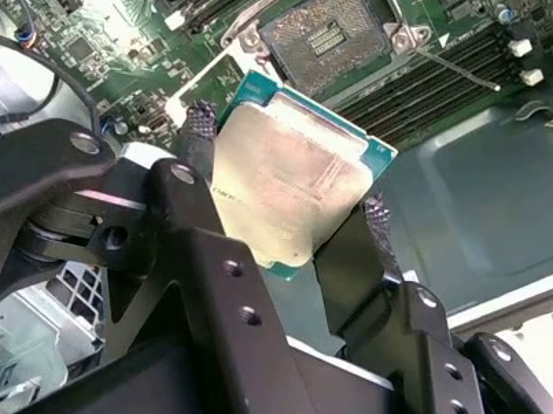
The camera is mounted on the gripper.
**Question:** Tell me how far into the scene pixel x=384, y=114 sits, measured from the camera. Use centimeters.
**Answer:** ~33.8 cm

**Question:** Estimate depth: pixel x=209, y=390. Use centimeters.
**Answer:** ~6.9 cm

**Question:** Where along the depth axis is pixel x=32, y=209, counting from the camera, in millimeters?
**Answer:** ~86 mm

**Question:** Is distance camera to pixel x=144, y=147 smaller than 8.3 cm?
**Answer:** no

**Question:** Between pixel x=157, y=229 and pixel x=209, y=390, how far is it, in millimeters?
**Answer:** ~39 mm

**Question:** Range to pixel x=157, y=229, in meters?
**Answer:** ~0.100 m

